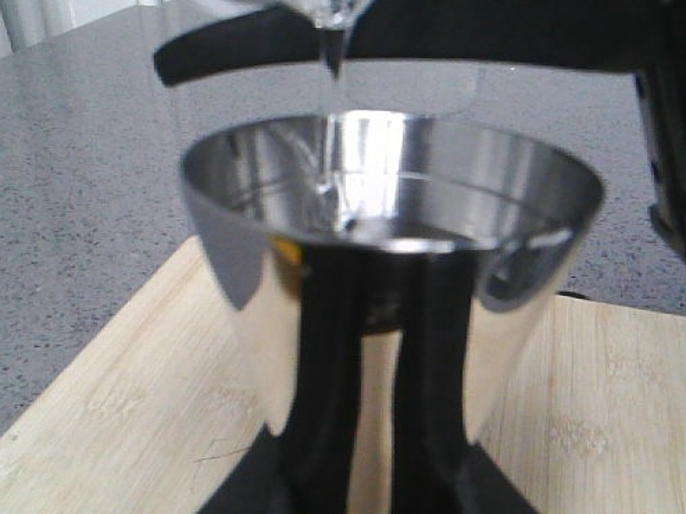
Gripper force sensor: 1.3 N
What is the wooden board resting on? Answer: The wooden board is resting on a grey speckled countertop.
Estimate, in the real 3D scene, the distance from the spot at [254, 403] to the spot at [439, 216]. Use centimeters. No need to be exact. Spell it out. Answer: Fifteen centimetres.
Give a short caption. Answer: Pouring clear liquid into a metal cup
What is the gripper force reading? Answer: The gripper force sensor reads 1.3 N.
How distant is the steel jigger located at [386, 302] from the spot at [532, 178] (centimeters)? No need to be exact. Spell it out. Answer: Five centimetres.
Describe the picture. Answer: Clear liquid pours into a shiny metal cup in front of black gripper fingers, above a light wooden board on a grey speckled counter.
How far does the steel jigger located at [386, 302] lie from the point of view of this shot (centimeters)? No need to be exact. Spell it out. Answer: Seven centimetres.
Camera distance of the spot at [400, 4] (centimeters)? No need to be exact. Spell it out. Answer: Nine centimetres.
